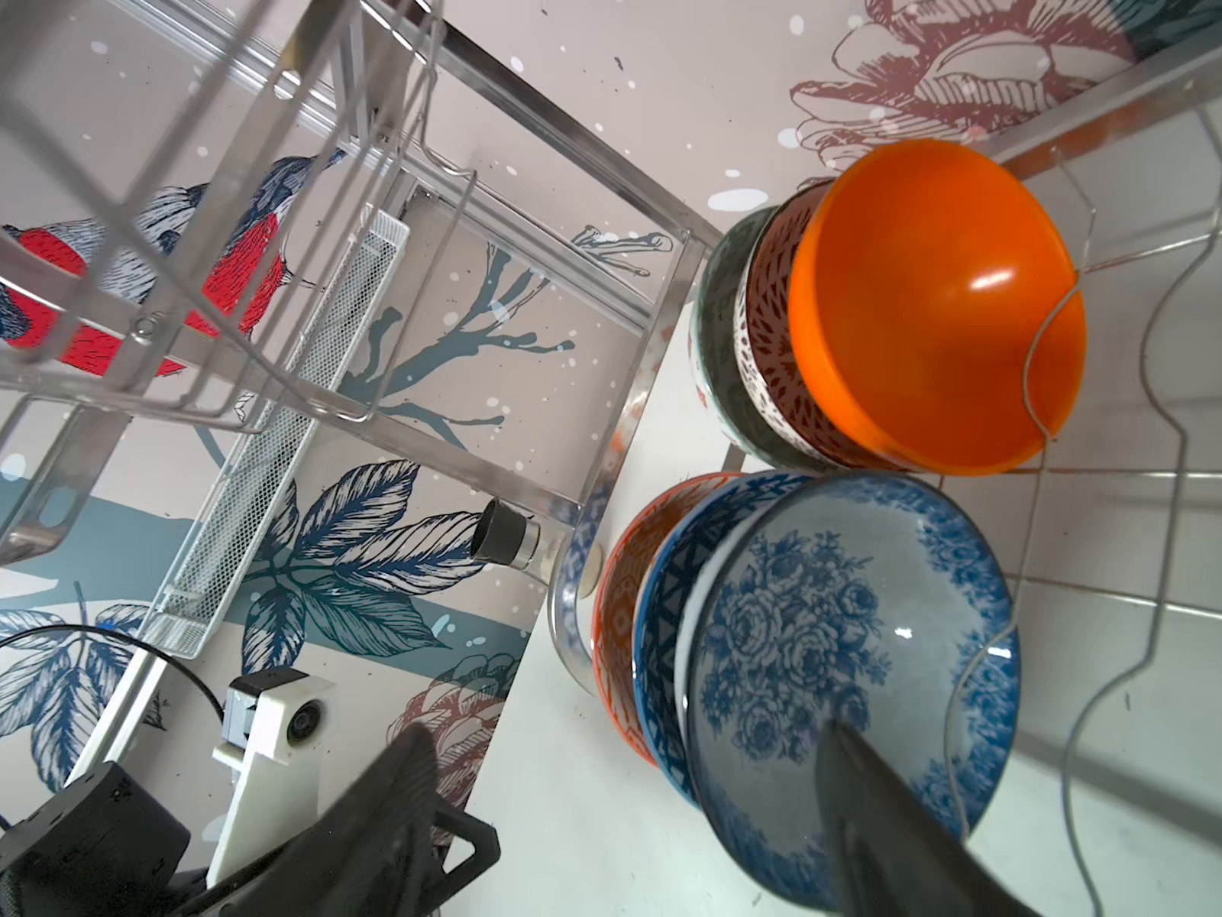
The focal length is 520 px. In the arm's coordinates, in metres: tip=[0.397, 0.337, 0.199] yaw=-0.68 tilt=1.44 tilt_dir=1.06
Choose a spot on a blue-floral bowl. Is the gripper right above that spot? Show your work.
Blue-floral bowl: pixel (855, 600)
Spot straight below the gripper: (1080, 901)
Error right in the picture ≈ 0.002 m
Error up in the picture ≈ 0.076 m
Picture right, in the arm's axes = (cos(yaw), sin(yaw)) = (cos(-0.68), sin(-0.68)) = (0.778, -0.629)
Picture up, in the arm's axes = (-sin(yaw), cos(yaw)) = (0.629, 0.778)
Move = error right · picture right + error up · picture up = 0.002 · (0.778, -0.629) + 0.076 · (0.629, 0.778) = (0.049, 0.058) m
New position = tip + move = (0.397, 0.337) + (0.049, 0.058) = (0.446, 0.395) m
Distance to move = √(0.049² + 0.058²) = 0.076 m
Lined up (within 0.02 m)? 0.076 ≥ 0.02, so no
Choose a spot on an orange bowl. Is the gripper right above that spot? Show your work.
Orange bowl: pixel (931, 275)
Spot straight below the gripper: (1080, 901)
Error right in the picture ≈ 0.092 m (measured in the arm's xy plane; from this camera angle, the point appears left of the landing spot)
Error up in the picture ≈ 0.155 m
Picture right, in the arm's axes = (cos(yaw), sin(yaw)) = (cos(-0.68), sin(-0.68)) = (0.778, -0.629)
Picture up, in the arm's axes = (-sin(yaw), cos(yaw)) = (0.629, 0.778)
Move = error right · picture right + error up · picture up = 0.092 · (0.778, -0.629) + 0.155 · (0.629, 0.778) = (0.169, 0.063) m
New position = tip + move = (0.397, 0.337) + (0.169, 0.063) = (0.566, 0.400) m
Distance to move = √(0.169² + 0.063²) = 0.180 m
Lined up (within 0.02 m)? 0.180 ≥ 0.02, so no
